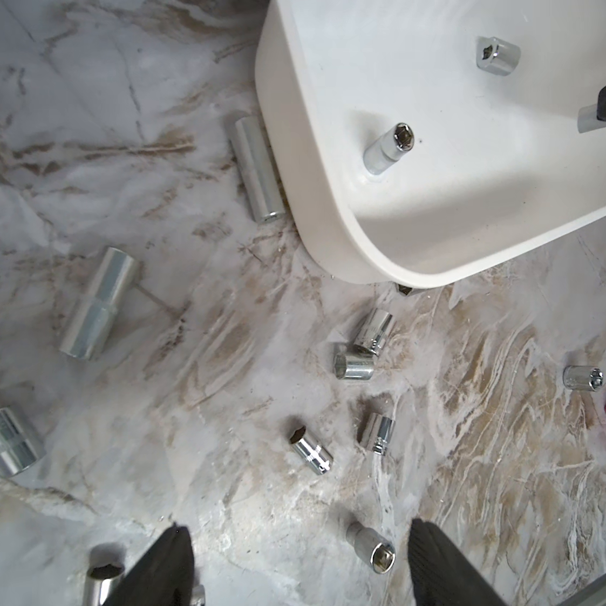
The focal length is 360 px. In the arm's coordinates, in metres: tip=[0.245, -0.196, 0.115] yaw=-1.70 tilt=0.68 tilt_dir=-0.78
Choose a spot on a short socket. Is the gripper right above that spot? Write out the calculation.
Short socket: at (306, 443)
Where the gripper would land: (215, 451)
Gap right in the picture ≈ 0.046 m
Gap up in the picture ≈ 0.002 m
Picture right, in the arm's axes = (cos(yaw), sin(yaw)) = (cos(-1.70), sin(-1.70)) = (-0.129, -0.992)
Picture up, in the arm's axes = (-sin(yaw), cos(yaw)) = (0.992, -0.129)
Move = gap right × picture right + gap up × picture up = 0.046 × (-0.129, -0.992) + 0.002 × (0.992, -0.129) = (-0.004, -0.046) m
New position = tip + move = (0.245, -0.196) + (-0.004, -0.046) = (0.241, -0.242) m
Length of the move = √((-0.004)² + (-0.046)²) = 0.046 m
Lined up (within 0.02 m)? 0.046 ≥ 0.02, so no
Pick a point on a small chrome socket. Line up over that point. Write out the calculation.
Small chrome socket: at (385, 151)
Where the gripper would land: (215, 451)
Gap right in the picture ≈ 0.092 m
Gap up in the picture ≈ 0.157 m
Picture right, in the arm's axes = (cos(yaw), sin(yaw)) = (cos(-1.70), sin(-1.70)) = (-0.129, -0.992)
Picture up, in the arm's axes = (-sin(yaw), cos(yaw)) = (0.992, -0.129)
Move = gap right × picture right + gap up × picture up = 0.092 × (-0.129, -0.992) + 0.157 × (0.992, -0.129) = (0.144, -0.112) m
New position = tip + move = (0.245, -0.196) + (0.144, -0.112) = (0.389, -0.308) m
Length of the move = √(0.144² + (-0.112)²) = 0.182 m
Already lined up (within 0.02 m)? 0.182 ≥ 0.02, so no
